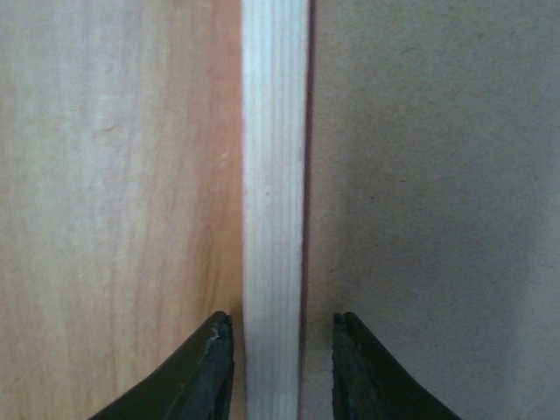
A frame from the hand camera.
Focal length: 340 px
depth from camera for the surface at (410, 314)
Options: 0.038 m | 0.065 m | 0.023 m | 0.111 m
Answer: 0.111 m
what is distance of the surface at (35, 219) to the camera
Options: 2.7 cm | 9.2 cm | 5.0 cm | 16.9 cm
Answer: 9.2 cm
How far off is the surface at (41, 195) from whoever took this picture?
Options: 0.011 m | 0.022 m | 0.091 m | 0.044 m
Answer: 0.091 m
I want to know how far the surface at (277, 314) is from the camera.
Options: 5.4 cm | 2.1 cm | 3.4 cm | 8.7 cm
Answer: 8.7 cm
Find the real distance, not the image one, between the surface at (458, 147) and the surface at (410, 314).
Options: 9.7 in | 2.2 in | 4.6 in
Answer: 2.2 in
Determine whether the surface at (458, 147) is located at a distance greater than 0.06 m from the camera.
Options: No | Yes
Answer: Yes
